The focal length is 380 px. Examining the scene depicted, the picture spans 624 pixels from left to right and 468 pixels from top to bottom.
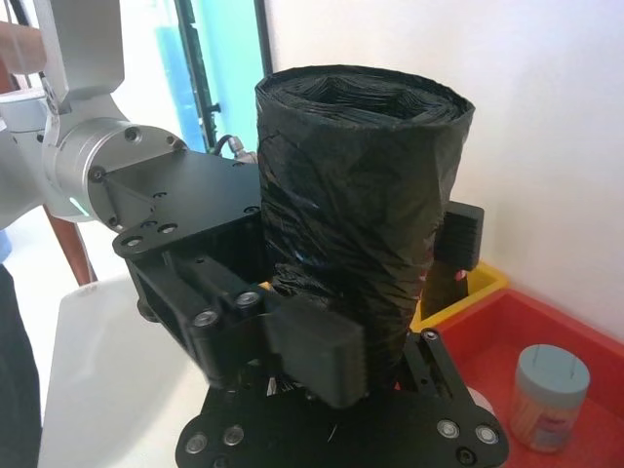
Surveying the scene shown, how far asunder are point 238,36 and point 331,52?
0.489 meters

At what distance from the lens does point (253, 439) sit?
10.1 cm

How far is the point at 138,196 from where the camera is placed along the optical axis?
0.498 feet

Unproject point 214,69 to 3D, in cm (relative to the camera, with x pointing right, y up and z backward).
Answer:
(-34.8, 57.2, -132.9)

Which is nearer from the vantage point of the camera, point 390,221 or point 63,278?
point 390,221

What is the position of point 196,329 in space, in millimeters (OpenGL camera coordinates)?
(-26, -21, -83)

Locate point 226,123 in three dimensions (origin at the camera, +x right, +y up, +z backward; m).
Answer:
(-0.320, 0.405, -1.405)

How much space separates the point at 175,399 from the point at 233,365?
15.51 inches

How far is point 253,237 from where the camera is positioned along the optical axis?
0.127m

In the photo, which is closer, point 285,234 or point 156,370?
point 285,234

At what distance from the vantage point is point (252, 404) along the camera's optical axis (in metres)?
0.113

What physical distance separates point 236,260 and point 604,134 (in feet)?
1.106

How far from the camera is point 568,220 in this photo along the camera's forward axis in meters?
0.361

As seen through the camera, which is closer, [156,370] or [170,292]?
[170,292]

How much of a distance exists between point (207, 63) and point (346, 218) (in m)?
1.480

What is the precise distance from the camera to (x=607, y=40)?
292mm

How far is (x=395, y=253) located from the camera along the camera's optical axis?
9.5 centimetres

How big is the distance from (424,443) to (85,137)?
0.200 m

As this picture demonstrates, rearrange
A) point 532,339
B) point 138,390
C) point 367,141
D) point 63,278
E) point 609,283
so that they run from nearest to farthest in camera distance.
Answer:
point 367,141
point 609,283
point 532,339
point 138,390
point 63,278

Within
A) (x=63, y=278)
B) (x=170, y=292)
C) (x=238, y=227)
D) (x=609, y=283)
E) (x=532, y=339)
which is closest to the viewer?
(x=170, y=292)

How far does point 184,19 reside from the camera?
1338mm

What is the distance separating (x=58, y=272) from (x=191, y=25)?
1.629m

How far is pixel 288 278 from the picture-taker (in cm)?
10.8
